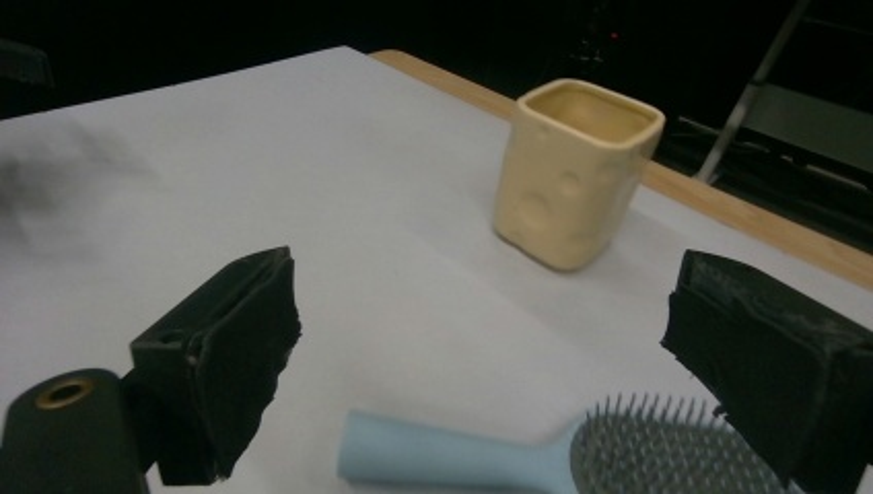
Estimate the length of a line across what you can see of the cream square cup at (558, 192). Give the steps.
Actual size ~ 13.3 cm
Edge pixels: (533, 256), (601, 86)
Size in the image = sqrt((601 - 533)**2 + (256 - 86)**2) = 183 px
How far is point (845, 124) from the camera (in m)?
1.340
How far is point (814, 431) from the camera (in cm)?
6.0
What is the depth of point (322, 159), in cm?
42.6
